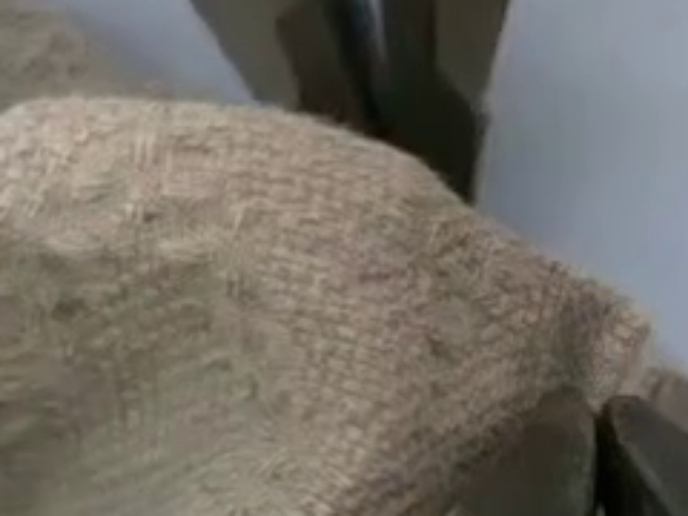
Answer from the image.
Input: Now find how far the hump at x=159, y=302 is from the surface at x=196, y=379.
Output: 1.0 cm
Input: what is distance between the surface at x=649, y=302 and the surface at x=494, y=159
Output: 3.5 cm
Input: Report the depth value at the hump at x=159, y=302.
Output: 10.7 cm
